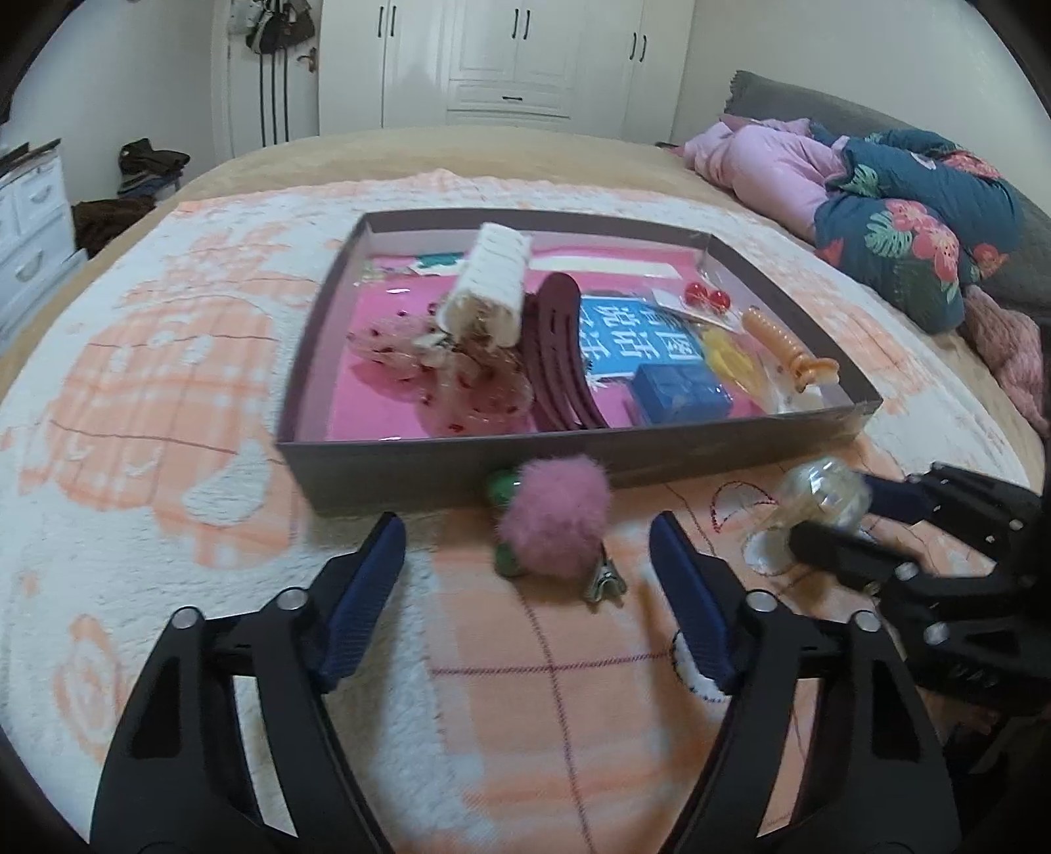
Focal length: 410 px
Can you estimate how wide the pink pompom actually is?
A: 2.9 cm
B: 1.4 cm

A

How far off is the blue card at (625, 333) from the pink pompom at (552, 526)?
A: 27.8 cm
B: 15.7 cm

B

Which one is more in the foreground, the blue card or the shallow brown-walled box?
A: the blue card
B: the shallow brown-walled box

B

